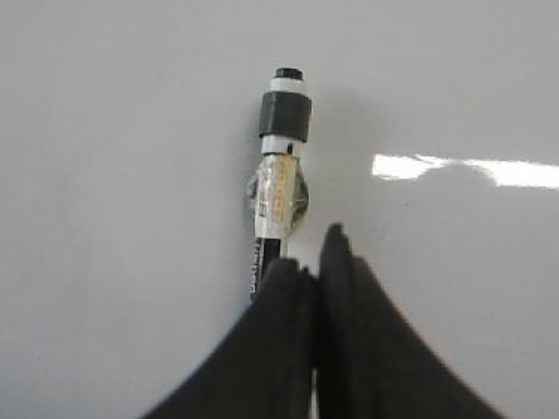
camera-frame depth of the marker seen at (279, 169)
approximately 33.9 centimetres
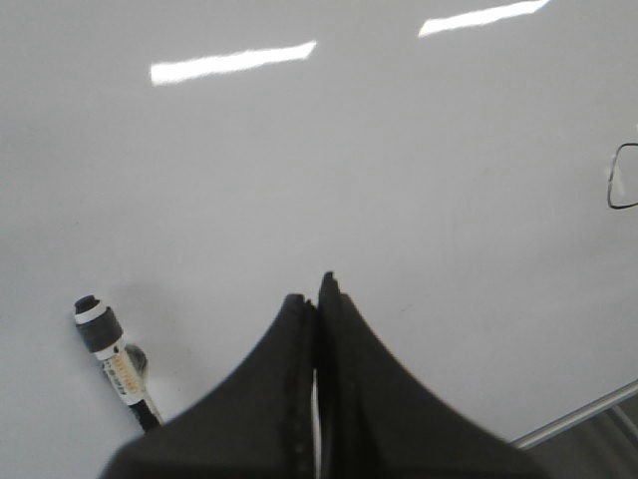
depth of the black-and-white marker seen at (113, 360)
approximately 33.2 centimetres
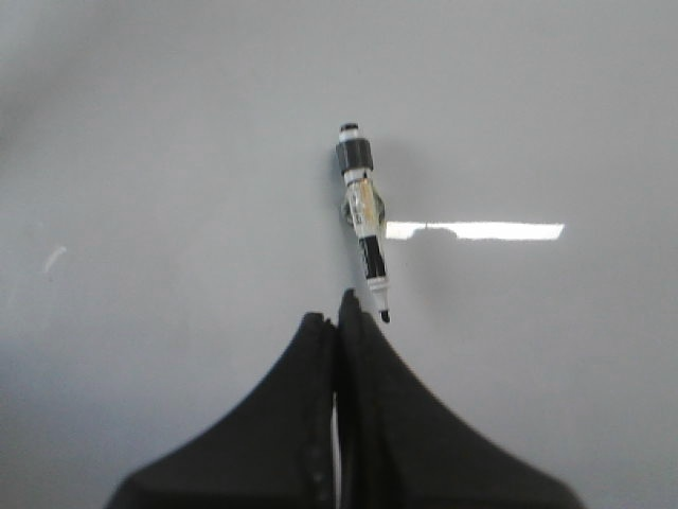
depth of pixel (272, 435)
approximately 7.0 centimetres
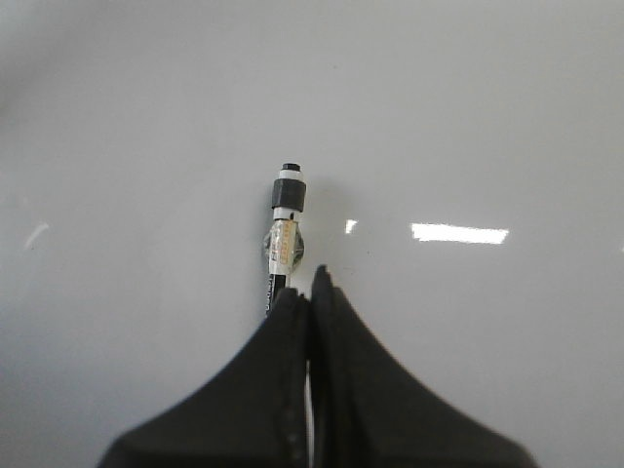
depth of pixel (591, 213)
approximately 36.8 centimetres
